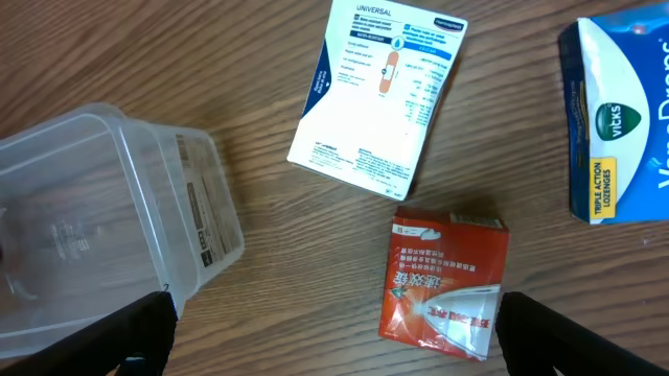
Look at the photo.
width across the red box (cm): 7
the container at x=119, y=224–the red box at x=450, y=247 distance (cm): 30
less depth (the red box vs the container at x=119, y=224): red box
